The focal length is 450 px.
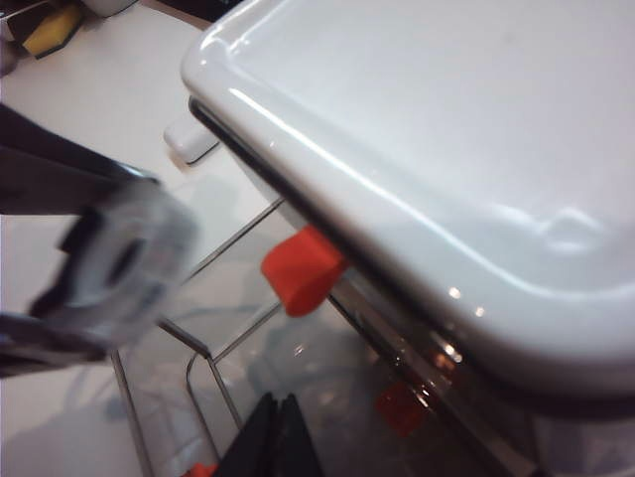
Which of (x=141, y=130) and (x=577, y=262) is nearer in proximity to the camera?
(x=577, y=262)

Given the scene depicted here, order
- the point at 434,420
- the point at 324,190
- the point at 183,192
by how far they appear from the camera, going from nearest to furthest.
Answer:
the point at 324,190, the point at 434,420, the point at 183,192

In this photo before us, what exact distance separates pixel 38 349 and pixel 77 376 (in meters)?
0.205

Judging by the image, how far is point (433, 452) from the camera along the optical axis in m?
0.180

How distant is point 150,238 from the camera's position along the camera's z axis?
0.121m

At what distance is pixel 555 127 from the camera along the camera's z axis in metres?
0.062

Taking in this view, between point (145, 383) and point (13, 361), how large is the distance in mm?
163

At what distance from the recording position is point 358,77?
8.8cm

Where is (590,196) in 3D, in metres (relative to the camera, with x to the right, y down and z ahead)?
(0.032, -0.005, 0.054)

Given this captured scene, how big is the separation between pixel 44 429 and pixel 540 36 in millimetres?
324

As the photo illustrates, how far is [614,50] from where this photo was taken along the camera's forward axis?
66 millimetres

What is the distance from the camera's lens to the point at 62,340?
4.55 inches

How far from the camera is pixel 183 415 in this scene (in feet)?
0.800

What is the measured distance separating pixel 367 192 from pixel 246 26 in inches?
3.03

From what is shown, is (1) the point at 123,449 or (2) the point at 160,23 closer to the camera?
(1) the point at 123,449

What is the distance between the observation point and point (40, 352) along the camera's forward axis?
0.114 meters

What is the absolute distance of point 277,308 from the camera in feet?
0.859

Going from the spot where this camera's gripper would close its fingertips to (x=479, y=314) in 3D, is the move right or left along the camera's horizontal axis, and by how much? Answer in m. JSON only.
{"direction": "right", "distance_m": 0.027}

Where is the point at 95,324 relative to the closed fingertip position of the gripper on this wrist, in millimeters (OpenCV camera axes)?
(-48, -15, 18)

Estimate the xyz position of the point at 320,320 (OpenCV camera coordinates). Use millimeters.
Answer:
(-1, 45, 246)

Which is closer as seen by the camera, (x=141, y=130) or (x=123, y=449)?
(x=123, y=449)

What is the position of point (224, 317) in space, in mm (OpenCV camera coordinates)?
(-60, 49, 274)

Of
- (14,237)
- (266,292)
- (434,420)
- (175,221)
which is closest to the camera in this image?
(175,221)

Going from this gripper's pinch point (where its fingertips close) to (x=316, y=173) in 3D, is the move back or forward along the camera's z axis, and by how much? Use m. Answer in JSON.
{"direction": "back", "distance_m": 0.021}

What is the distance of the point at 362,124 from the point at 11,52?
39.14 inches

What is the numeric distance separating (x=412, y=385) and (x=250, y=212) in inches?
7.01

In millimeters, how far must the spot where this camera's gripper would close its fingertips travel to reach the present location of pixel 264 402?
6
